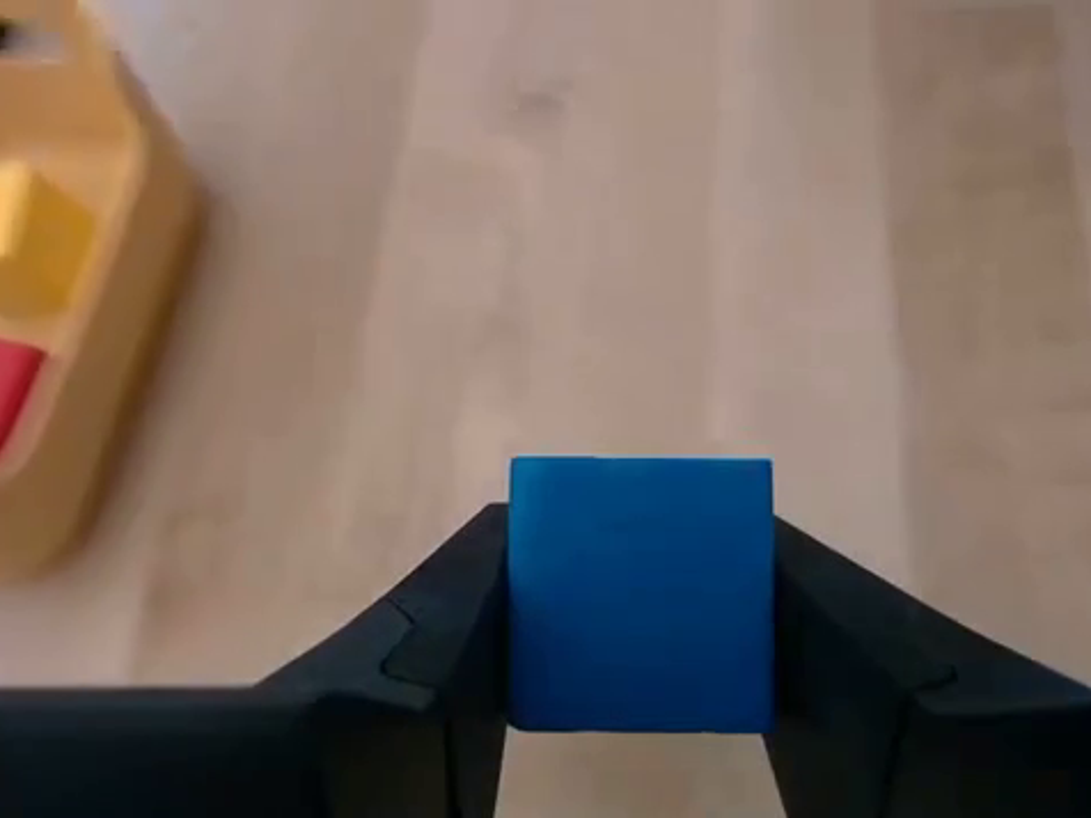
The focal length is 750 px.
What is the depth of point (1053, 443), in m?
0.171
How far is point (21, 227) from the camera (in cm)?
19.3
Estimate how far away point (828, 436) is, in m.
0.179
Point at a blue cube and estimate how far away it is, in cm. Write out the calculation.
Position in the image: (638, 530)
Opposite edges: (640, 459), (640, 729)
Size in the image = 729 - 459 = 270 px
Physical size: about 3.0 cm
Depth = focal length * physical size / size in the image = 750 * 3.0 / 270 = 8.3 cm
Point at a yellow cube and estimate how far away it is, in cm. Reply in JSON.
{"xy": [1, 227], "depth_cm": 19.1}
